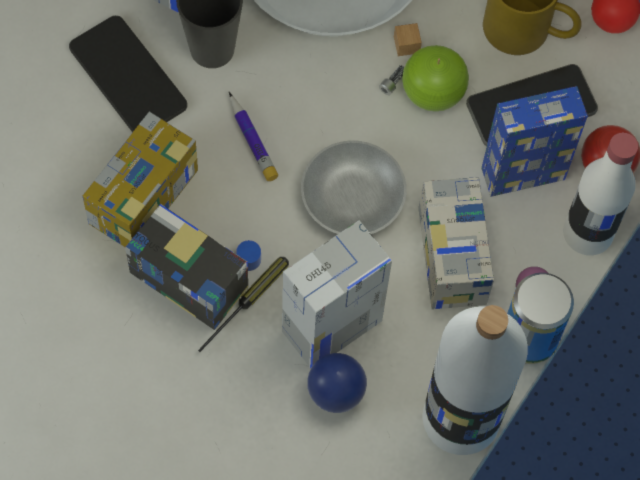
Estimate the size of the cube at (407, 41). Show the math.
Real size ≈ 3.5 cm
Edges: (405, 25), (409, 54)
Size in pixels = √((409 - 405)² + (54 - 25)²) = 29 px
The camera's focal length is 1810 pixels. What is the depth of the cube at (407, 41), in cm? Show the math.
Distance from the camera = focal length · real size / size in pixels = 1810 · 3.5 / 29 = 218.4 cm
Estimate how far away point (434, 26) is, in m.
2.238
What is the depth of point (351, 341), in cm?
206.6
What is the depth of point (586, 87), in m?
2.200
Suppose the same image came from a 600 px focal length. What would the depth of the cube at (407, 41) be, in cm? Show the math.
Distance from the camera = focal length · real size / size in pixels = 600 · 3.5 / 29 = 72.4 cm
